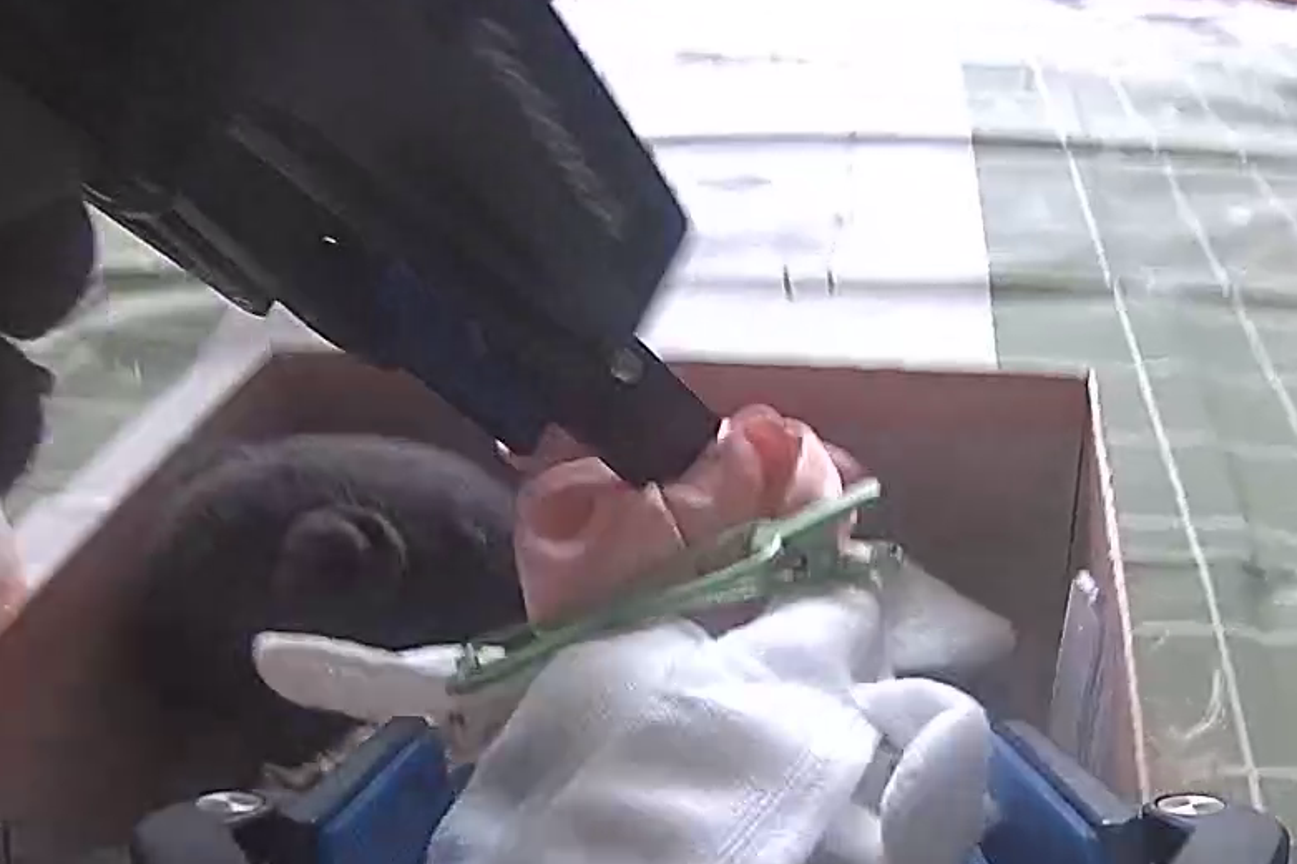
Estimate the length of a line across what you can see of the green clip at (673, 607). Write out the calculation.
True size ≈ 6.0 cm
Edges: (454, 694), (846, 540)
Apparent size = √((846 − 454)² + (694 − 540)²) = 421 px
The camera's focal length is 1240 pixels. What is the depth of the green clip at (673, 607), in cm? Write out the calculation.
Distance from the camera = focal length × true size ÷ apparent size = 1240 × 6.0 ÷ 421 = 17.7 cm
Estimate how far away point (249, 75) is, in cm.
11.0
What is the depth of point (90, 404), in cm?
41.6
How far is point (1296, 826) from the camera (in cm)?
21.8
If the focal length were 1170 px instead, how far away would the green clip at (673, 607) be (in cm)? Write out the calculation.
Distance from the camera = focal length × true size ÷ apparent size = 1170 × 6.0 ÷ 421 = 16.7 cm
